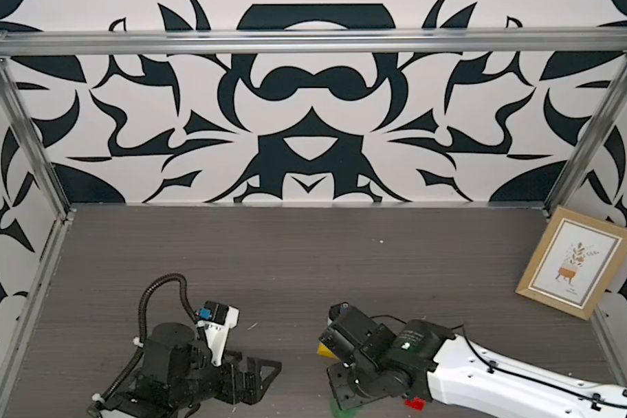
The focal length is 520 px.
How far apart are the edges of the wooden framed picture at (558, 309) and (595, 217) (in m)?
0.191
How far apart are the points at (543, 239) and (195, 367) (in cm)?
72.0
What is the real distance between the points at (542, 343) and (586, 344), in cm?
7.8
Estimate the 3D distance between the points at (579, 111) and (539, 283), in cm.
37.1
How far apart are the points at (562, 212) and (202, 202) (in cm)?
77.9
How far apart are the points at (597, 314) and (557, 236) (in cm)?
22.9
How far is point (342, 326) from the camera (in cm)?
63.5
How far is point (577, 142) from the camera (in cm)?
113.9
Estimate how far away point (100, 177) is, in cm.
120.7
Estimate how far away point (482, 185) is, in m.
1.231
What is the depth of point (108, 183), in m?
1.226
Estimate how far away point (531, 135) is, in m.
1.128
